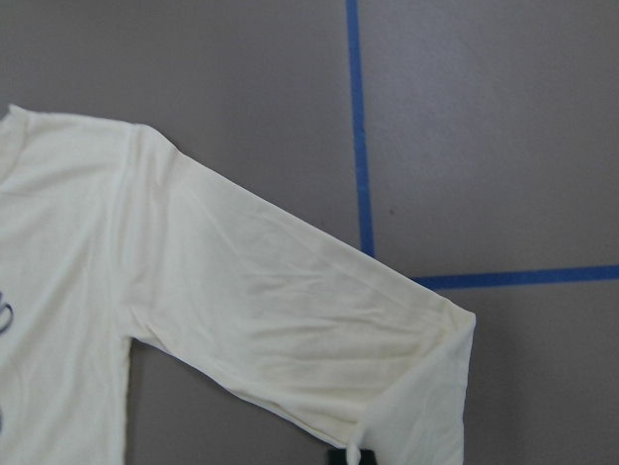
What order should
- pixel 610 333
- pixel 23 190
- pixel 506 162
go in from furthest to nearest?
pixel 23 190
pixel 506 162
pixel 610 333

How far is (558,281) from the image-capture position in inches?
12.88

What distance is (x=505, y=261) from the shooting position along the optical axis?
0.336 meters

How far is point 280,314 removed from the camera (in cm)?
35.2

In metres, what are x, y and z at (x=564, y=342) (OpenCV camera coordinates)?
(0.177, 0.077, 0.317)

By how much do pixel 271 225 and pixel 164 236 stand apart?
9.2 cm

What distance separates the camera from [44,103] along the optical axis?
43.7 centimetres

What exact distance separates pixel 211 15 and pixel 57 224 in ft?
0.780

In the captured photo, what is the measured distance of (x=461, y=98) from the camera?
37.2cm

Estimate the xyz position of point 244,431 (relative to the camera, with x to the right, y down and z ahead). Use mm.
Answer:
(-47, 146, 335)

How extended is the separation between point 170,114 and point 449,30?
10.02 inches

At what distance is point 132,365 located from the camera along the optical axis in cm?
36.0

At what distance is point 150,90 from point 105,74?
2.08 inches

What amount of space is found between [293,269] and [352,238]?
52mm

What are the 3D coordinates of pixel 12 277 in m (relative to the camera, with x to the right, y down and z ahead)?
(-0.257, 0.039, 0.396)

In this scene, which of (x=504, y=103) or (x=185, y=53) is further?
(x=185, y=53)

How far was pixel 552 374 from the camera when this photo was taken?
1.028ft

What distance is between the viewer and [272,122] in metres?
0.394

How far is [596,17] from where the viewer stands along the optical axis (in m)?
0.371

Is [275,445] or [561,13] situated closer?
[275,445]

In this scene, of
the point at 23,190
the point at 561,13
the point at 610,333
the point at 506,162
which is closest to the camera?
the point at 610,333

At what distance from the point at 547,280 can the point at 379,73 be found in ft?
0.696

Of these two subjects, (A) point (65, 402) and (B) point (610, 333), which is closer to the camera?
(B) point (610, 333)
